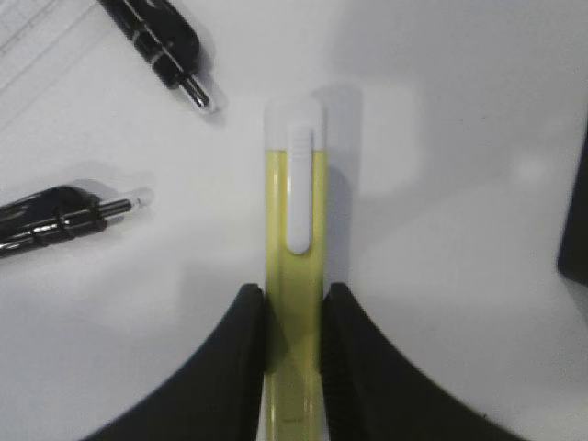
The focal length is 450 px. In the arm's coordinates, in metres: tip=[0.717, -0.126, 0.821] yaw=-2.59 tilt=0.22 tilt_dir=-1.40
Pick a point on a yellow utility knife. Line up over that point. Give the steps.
Yellow utility knife: pixel (294, 304)
Spot straight below the gripper: (291, 298)
Error right in the image ≈ 0.000 m
Error up in the image ≈ 0.004 m
Image right, in the arm's axes = (cos(yaw), sin(yaw)) = (cos(-2.59), sin(-2.59)) = (-0.852, -0.524)
Image up, in the arm's axes = (-sin(yaw), cos(yaw)) = (0.524, -0.852)
Move = error right × image right + error up × image up = 0.000 × (-0.852, -0.524) + 0.004 × (0.524, -0.852) = (0.002, -0.003) m
Target = tip + move = (0.717, -0.126) + (0.002, -0.003) = (0.719, -0.129) m
Length of the move = √(0.002² + (-0.003)²) = 0.004 m
Lined up before the move (within 0.02 m)? 0.004 < 0.02, so yes
